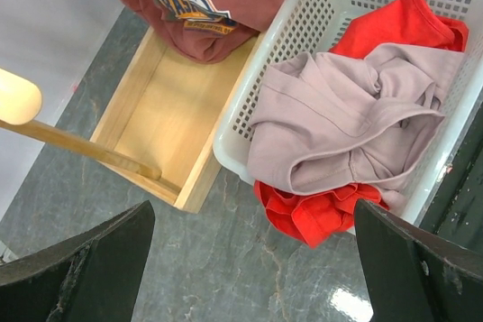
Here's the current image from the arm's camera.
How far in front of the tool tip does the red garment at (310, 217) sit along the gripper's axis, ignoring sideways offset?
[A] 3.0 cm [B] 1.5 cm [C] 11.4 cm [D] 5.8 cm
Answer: C
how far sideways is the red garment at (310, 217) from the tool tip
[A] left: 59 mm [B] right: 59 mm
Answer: B
